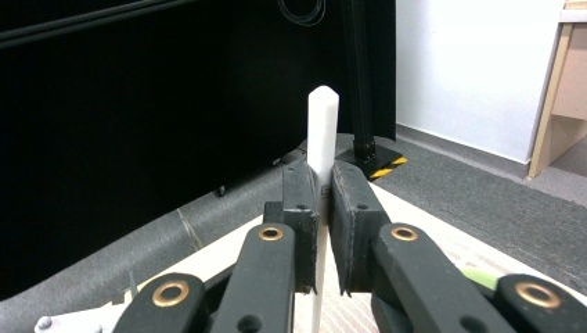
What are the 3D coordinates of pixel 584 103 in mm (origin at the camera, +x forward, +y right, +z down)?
(1100, 1074, -230)

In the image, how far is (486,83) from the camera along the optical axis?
134.1 centimetres

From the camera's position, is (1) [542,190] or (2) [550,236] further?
(1) [542,190]

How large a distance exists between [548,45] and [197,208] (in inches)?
67.30

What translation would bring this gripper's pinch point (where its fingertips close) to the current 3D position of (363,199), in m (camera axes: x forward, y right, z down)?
(-0.030, 0.010, 0.002)

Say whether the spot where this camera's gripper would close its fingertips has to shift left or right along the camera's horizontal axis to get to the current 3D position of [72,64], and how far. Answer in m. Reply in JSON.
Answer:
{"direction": "left", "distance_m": 0.774}

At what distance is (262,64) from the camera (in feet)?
4.752

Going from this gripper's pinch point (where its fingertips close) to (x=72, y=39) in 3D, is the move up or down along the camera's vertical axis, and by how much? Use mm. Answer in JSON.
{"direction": "up", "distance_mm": 434}

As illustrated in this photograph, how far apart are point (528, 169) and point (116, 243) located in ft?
6.613

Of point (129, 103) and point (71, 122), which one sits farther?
point (129, 103)

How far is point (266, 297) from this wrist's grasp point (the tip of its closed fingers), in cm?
6.4

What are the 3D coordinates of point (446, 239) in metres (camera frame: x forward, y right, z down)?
(0.483, 0.248, 0.118)

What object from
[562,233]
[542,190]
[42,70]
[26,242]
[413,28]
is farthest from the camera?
[413,28]

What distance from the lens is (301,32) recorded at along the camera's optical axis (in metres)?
1.463

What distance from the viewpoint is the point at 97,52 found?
1.063 metres

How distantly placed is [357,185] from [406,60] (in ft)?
5.840

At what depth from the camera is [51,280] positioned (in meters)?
1.403

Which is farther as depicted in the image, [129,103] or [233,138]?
[233,138]

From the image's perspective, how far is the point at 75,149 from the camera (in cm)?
115.2

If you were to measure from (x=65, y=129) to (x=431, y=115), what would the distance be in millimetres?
1723

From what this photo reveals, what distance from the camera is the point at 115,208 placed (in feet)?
4.399

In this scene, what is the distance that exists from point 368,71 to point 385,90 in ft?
0.423

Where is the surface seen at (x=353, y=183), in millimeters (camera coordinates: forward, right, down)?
(91, 18, 5)

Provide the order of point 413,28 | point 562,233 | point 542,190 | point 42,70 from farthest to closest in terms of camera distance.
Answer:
point 413,28 → point 542,190 → point 562,233 → point 42,70

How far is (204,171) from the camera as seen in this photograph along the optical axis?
154.5 centimetres

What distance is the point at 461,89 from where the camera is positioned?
1454mm

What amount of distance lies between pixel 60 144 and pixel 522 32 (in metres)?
1.801
